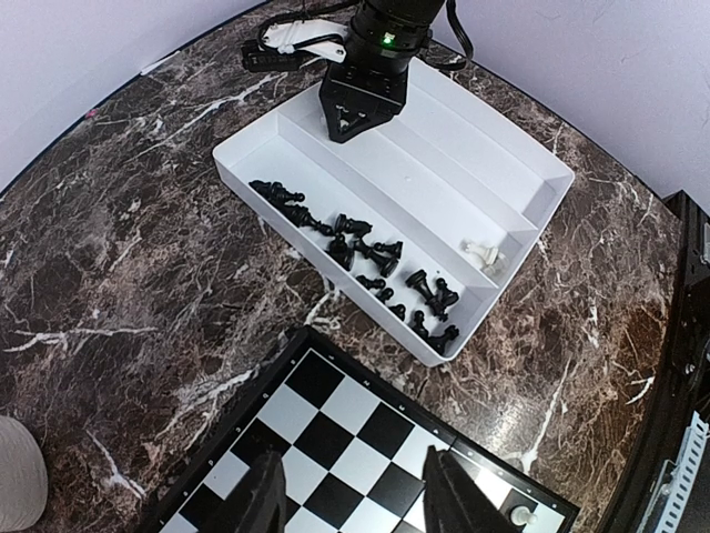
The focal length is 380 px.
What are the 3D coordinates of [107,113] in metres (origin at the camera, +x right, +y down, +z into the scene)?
(-0.286, -0.185, 0.370)

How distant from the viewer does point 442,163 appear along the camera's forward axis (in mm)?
354

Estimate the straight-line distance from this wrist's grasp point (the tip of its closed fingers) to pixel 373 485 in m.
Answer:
0.174

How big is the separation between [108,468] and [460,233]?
366 mm

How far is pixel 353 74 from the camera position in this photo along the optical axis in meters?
0.273

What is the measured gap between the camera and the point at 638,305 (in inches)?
13.22

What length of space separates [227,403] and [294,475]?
74mm

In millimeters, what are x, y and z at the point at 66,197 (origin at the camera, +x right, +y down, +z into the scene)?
(-292, -74, 320)

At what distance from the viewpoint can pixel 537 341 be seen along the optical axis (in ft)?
1.013

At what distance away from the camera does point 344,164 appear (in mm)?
330

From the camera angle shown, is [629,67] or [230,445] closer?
[230,445]

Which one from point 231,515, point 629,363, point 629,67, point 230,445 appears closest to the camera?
point 231,515

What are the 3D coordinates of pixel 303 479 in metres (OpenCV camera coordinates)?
(-0.029, 0.145, 0.234)

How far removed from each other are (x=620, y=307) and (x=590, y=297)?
0.148ft

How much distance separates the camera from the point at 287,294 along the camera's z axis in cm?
30.5

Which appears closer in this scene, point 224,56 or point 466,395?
point 466,395

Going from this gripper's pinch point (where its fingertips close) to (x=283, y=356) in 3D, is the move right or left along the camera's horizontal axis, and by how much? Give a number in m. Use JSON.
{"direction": "left", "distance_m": 0.048}

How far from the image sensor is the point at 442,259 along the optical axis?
1.049 ft

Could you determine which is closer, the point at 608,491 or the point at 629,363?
the point at 608,491

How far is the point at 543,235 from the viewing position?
0.356 metres

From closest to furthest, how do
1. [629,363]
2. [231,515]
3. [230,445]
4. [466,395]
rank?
[231,515] < [230,445] < [466,395] < [629,363]

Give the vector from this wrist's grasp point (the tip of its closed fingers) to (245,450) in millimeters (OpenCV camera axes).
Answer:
(-71, 72, 145)

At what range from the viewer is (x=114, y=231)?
31.1cm

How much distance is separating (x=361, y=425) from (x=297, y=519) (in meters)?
0.081

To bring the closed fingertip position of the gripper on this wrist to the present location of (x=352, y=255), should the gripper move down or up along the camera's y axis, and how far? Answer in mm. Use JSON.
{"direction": "up", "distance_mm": 64}

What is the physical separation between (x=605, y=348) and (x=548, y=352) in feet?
0.245

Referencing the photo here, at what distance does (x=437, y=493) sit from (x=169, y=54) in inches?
22.82
